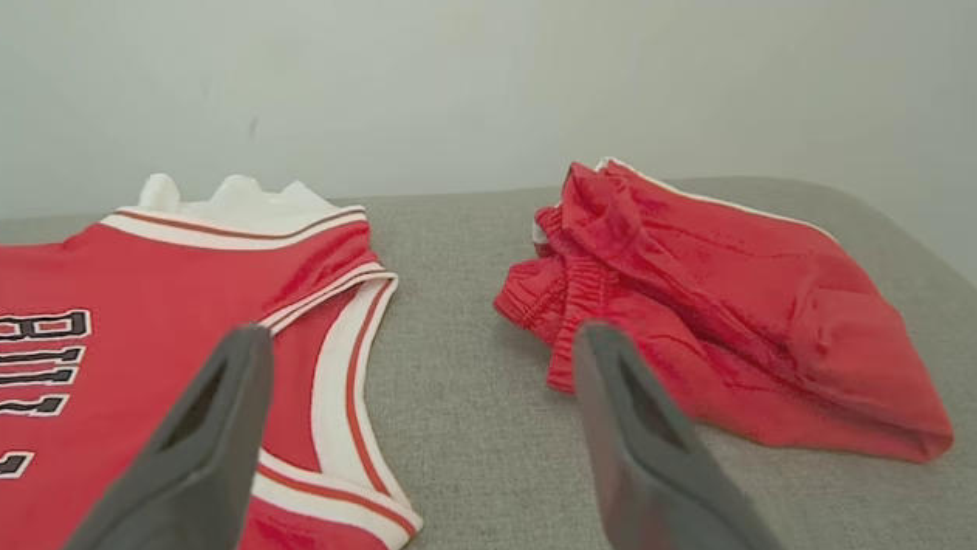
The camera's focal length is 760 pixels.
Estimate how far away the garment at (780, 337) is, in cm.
29.2
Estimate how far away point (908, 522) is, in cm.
25.7
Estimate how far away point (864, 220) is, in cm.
46.8
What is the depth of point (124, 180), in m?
0.634
